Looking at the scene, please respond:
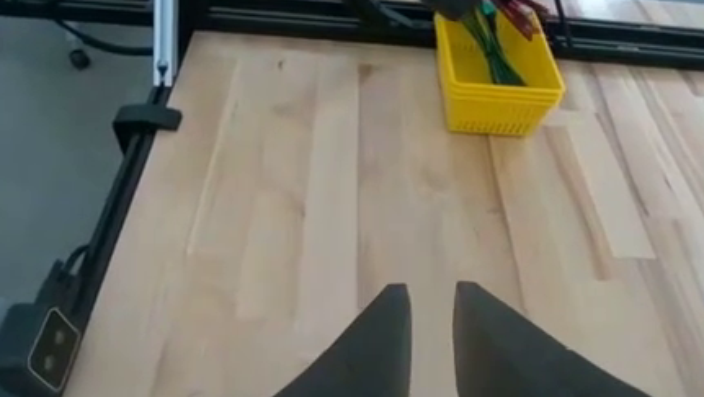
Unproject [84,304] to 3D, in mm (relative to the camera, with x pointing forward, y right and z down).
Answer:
(401, -198, 79)

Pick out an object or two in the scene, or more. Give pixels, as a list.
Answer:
- yellow basket (497, 84)

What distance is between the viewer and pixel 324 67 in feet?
2.024

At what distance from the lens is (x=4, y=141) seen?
170.8 cm

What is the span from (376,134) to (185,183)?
7.58 inches

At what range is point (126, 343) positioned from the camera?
1.263 ft

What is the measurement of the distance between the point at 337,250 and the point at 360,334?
371 millimetres

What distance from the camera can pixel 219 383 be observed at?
36.9 cm

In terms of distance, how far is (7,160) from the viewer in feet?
5.420

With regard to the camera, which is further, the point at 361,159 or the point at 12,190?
the point at 12,190

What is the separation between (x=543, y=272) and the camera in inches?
17.57

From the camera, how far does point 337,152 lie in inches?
20.73

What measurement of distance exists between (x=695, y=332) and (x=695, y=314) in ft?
0.059

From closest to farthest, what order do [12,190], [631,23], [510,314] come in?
[510,314] < [631,23] < [12,190]

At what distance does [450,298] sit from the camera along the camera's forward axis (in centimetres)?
42.4

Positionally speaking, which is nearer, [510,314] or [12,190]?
[510,314]

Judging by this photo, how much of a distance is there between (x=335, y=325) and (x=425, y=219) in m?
0.133

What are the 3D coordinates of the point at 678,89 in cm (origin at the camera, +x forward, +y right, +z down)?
(64.3, 41.2, -13.8)
